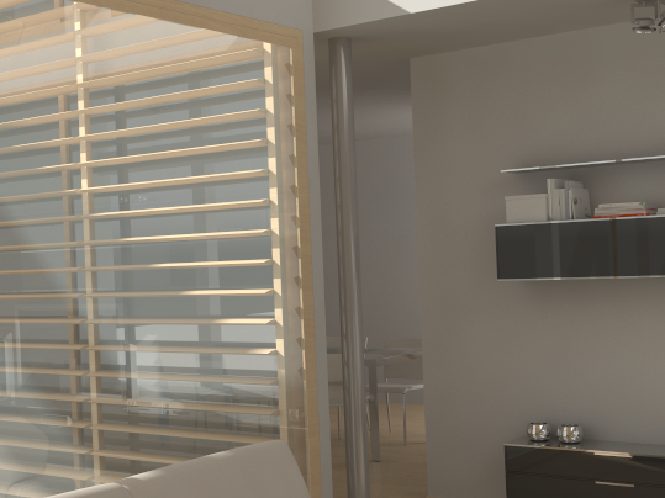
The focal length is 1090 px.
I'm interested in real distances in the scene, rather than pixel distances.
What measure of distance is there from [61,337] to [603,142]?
3.26 m

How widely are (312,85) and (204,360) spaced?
166cm

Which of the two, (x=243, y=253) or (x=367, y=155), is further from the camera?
(x=367, y=155)

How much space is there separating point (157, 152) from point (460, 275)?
244 centimetres

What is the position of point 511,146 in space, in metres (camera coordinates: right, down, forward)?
(1.01, -0.58, 6.36)

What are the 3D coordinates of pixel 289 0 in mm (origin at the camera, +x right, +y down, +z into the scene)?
(-223, -1267, 5600)

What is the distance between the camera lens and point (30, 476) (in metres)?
4.06

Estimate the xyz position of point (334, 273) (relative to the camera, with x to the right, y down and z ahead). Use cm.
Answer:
(2, 25, 1160)

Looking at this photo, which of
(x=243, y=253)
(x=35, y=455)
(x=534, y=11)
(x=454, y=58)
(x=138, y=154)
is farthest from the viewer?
(x=454, y=58)

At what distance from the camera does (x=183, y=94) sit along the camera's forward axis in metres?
4.89

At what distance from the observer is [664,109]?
5.90 meters

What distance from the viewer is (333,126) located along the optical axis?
19.5ft

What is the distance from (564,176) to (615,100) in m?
0.48

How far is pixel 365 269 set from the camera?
11.4m

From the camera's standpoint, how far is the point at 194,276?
4900 millimetres

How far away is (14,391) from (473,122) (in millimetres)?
3435

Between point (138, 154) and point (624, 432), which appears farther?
point (624, 432)

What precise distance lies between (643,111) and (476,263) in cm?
125

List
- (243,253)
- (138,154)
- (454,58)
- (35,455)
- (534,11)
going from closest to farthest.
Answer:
(35,455)
(138,154)
(243,253)
(534,11)
(454,58)

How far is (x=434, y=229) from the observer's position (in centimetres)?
664

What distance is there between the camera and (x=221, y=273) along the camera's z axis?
5.06 meters

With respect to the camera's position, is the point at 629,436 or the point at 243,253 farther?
the point at 629,436

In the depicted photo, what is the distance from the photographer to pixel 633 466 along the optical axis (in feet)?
18.7
